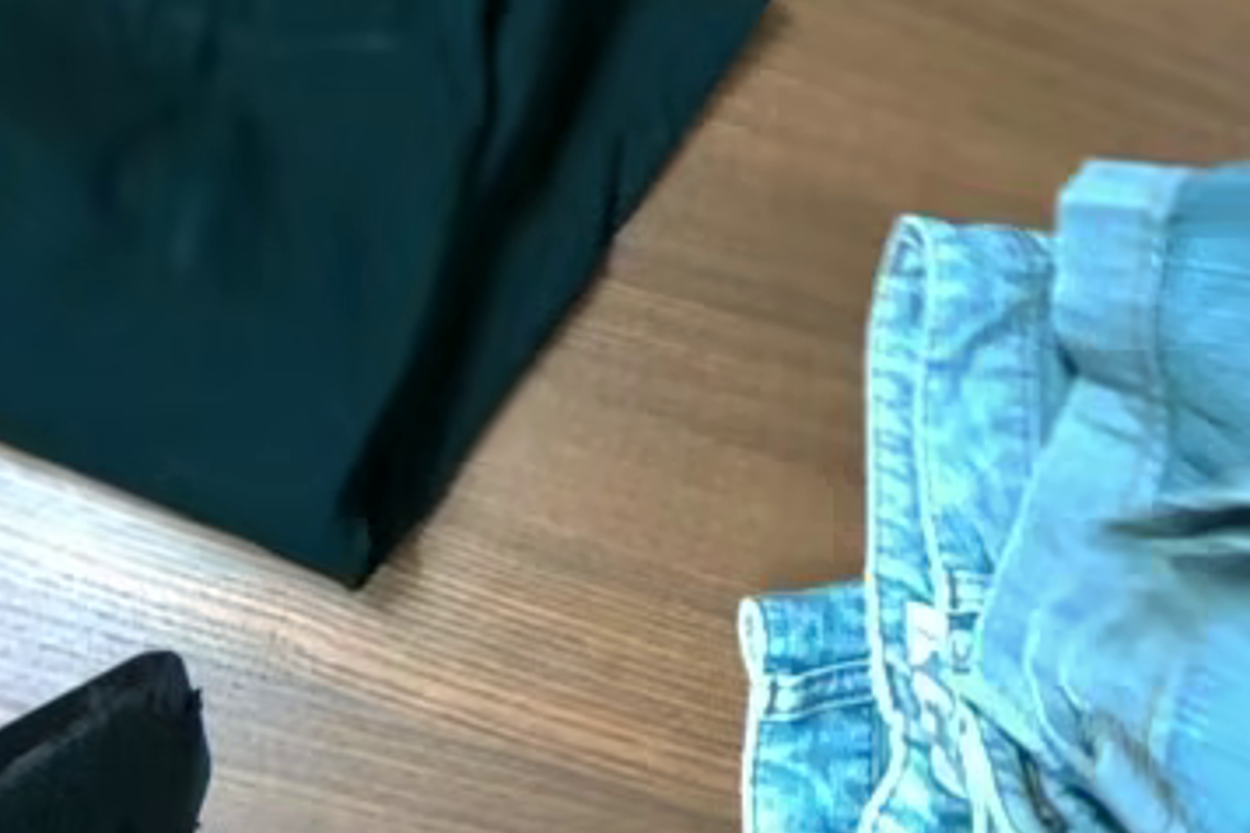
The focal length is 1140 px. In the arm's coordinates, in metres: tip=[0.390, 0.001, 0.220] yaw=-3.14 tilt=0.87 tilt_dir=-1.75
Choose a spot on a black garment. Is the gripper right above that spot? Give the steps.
Black garment: pixel (187, 57)
Spot straight below the gripper: (576, 761)
Offset right in the image ≈ -0.125 m
Offset up in the image ≈ 0.182 m
Image right, in the arm's axes = (cos(yaw), sin(yaw)) = (cos(-3.14), sin(-3.14)) = (-1.000, -0.002)
Image up, in the arm's axes = (-sin(yaw), cos(yaw)) = (0.002, -1.000)
Move = offset right · image right + offset up · image up = -0.125 · (-1.000, -0.002) + 0.182 · (0.002, -1.000) = (0.125, -0.182) m
New position = tip + move = (0.390, 0.001) + (0.125, -0.182) = (0.515, -0.181) m
Length of the move = √(0.125² + (-0.182)²) = 0.221 m
Lined up (within 0.02 m)? 0.221 ≥ 0.02, so no
